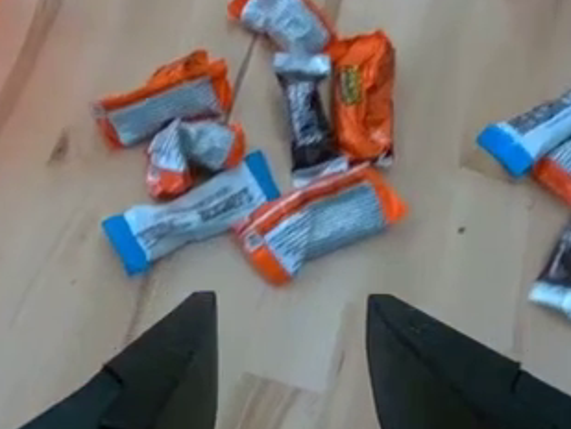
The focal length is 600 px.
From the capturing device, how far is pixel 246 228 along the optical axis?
30.8cm

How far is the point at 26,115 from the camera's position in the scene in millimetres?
329

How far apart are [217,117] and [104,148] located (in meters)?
0.065

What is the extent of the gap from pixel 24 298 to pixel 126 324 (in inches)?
2.12

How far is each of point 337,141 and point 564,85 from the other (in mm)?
148

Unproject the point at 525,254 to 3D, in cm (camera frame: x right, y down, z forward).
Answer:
(12.7, 2.1, 32.9)

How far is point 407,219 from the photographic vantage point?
0.329 meters

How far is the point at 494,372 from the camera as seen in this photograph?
0.077 metres

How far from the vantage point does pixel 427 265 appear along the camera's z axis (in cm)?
32.2

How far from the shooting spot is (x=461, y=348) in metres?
0.084

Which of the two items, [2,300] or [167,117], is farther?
[167,117]

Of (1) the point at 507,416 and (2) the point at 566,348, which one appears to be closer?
(1) the point at 507,416

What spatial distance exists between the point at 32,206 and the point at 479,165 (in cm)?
24.7

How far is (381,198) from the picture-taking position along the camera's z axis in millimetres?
316

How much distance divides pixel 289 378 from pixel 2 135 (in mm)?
204

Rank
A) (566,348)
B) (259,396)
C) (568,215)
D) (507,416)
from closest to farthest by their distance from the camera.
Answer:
(507,416), (259,396), (566,348), (568,215)

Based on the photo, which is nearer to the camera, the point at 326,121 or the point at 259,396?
the point at 259,396

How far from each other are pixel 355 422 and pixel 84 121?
0.708 feet

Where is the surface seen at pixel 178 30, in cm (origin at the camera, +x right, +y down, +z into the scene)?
(-6.5, -11.1, 35.7)

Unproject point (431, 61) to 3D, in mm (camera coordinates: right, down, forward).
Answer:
(87, -92, 367)

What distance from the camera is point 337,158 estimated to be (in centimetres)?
32.7

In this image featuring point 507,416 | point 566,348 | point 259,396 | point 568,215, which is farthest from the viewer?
point 568,215

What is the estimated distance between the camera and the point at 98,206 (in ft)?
1.031
